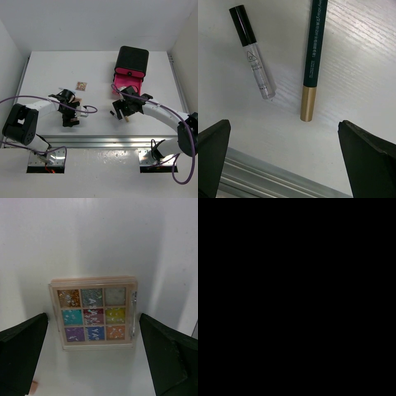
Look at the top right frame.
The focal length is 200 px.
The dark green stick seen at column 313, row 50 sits 0.181 m from the camera.
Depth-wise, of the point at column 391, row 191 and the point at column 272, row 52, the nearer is the point at column 391, row 191.
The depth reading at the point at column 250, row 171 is 0.259 m.
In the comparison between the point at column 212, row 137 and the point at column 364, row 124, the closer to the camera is the point at column 212, row 137.
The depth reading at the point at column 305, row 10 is 0.176 m.
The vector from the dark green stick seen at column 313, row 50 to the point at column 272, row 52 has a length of 0.040 m.
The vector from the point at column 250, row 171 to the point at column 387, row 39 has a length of 0.221 m.
